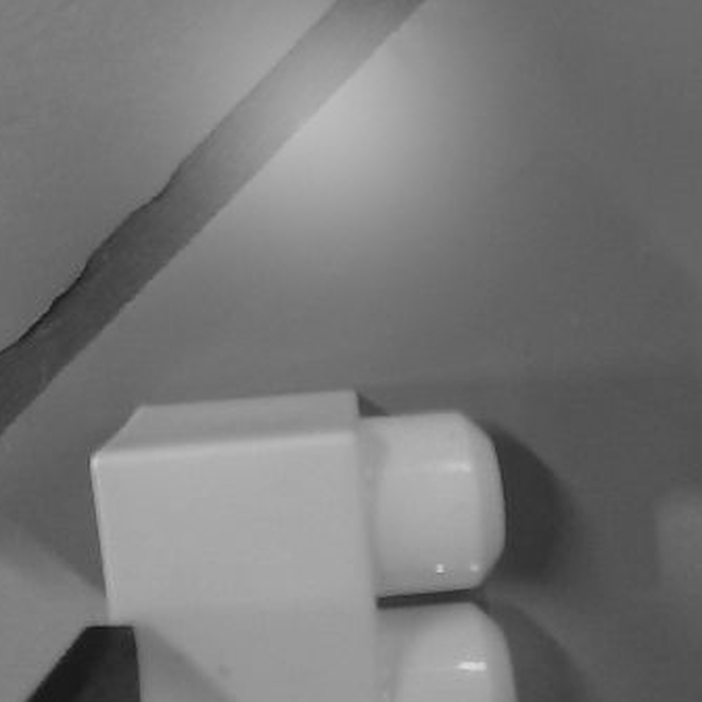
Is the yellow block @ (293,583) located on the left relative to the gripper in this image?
Yes
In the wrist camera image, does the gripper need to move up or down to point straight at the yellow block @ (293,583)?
For the fingers to point right at the yellow block @ (293,583), the wrist-cam view says move up.
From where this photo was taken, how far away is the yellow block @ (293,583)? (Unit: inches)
The camera's distance to the yellow block @ (293,583) comes out to 5.4 in.
